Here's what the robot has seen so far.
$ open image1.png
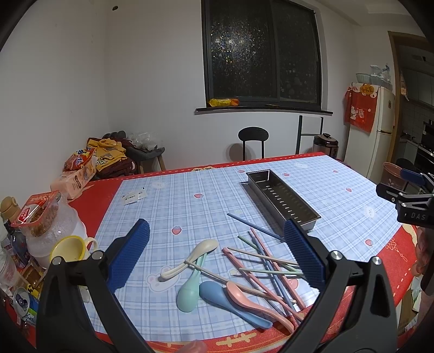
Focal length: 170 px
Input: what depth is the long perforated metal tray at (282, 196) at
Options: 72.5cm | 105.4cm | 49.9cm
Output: 49.9cm
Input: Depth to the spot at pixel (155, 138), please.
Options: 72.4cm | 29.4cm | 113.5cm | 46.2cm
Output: 113.5cm
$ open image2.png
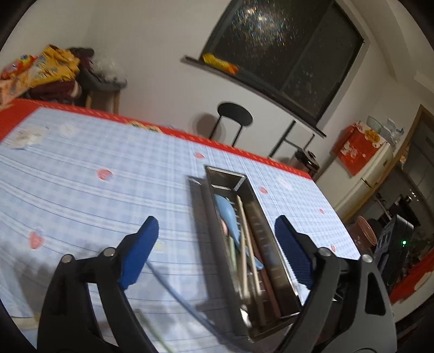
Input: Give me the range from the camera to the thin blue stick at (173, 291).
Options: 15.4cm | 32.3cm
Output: 15.4cm
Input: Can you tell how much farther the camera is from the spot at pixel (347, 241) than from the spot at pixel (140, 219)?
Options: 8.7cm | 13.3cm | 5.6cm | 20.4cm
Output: 20.4cm
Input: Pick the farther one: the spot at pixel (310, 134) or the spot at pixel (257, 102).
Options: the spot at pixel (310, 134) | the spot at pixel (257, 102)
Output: the spot at pixel (310, 134)
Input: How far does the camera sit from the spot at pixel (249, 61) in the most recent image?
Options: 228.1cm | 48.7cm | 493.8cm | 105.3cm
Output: 105.3cm
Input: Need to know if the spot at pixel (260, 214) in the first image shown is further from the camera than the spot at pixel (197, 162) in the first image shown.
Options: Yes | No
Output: No
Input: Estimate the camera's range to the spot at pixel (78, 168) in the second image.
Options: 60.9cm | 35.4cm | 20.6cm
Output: 20.6cm
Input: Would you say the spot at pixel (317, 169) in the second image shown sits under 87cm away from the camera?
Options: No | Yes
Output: No
